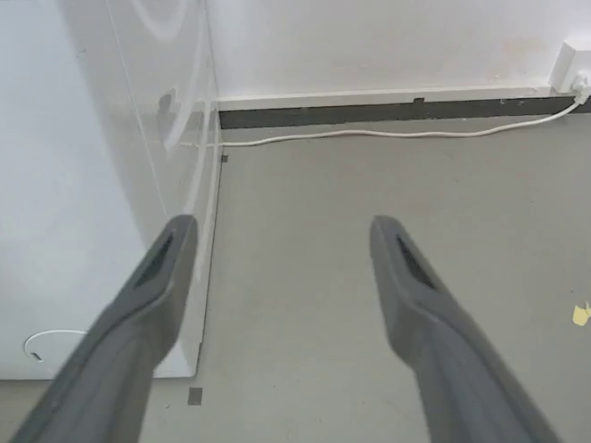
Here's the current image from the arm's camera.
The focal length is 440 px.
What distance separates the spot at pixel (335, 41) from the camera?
It's roughly 759 millimeters from the lens.
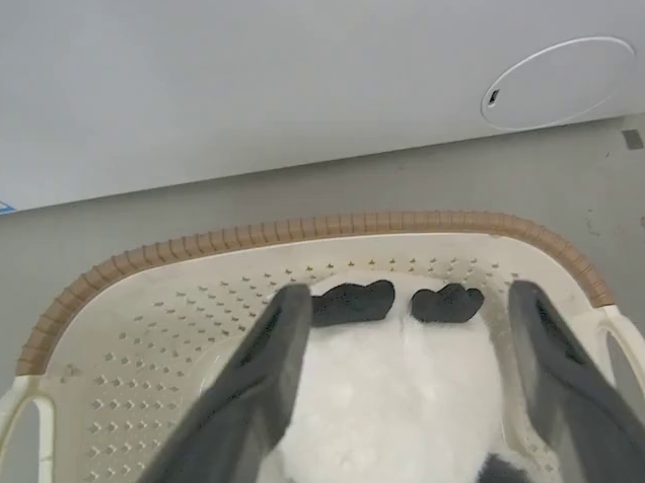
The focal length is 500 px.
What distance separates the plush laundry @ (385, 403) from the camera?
It's roughly 253 millimeters from the lens.
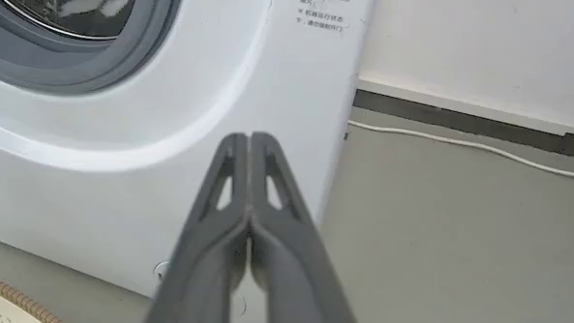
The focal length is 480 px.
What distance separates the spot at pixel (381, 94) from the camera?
It's roughly 929 millimeters from the lens.
